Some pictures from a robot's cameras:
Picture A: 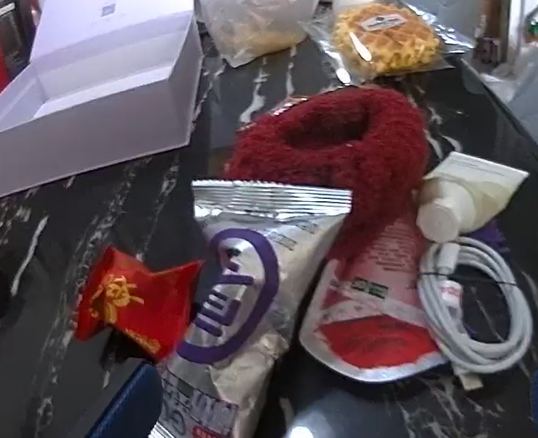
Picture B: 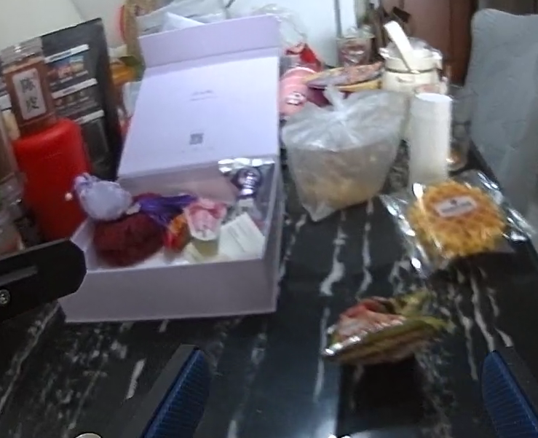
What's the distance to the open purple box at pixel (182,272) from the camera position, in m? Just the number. 0.383
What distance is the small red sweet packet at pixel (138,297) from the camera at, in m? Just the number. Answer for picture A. 0.194
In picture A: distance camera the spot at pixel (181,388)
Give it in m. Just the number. 0.151
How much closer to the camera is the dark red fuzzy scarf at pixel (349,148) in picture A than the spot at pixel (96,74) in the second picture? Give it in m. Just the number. 0.424
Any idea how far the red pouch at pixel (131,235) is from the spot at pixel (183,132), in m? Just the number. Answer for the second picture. 0.182
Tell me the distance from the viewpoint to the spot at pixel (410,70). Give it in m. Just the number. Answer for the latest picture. 0.629
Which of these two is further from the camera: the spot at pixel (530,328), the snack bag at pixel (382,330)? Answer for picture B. spot at pixel (530,328)
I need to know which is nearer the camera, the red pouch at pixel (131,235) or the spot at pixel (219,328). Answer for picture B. spot at pixel (219,328)
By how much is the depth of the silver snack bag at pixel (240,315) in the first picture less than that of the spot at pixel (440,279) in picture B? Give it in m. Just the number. 0.245
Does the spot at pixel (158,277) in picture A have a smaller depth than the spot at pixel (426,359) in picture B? Yes
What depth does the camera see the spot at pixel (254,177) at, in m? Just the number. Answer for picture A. 0.182
